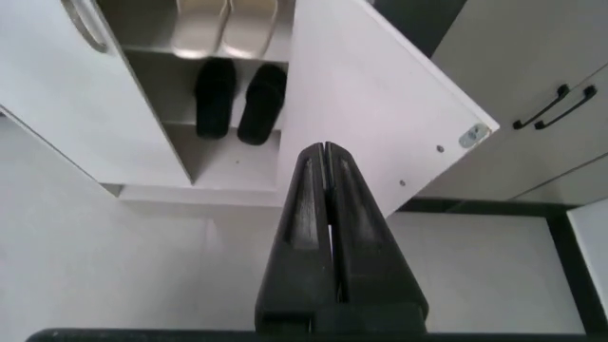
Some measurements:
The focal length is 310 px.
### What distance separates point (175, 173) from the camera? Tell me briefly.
Depth: 83.6 cm.

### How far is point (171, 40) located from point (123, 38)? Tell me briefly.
Close to 8.4 cm.

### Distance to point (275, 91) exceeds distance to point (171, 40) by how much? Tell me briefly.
I'd say 23.0 cm.

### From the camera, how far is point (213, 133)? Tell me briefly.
Depth: 71.7 cm.

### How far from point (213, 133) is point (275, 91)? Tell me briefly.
I'd say 18.2 cm.

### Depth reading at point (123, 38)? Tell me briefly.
Approximately 53.2 cm.

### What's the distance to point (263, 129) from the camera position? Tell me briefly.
It's 75.1 cm away.

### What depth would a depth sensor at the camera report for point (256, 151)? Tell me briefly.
96.8 cm or so.

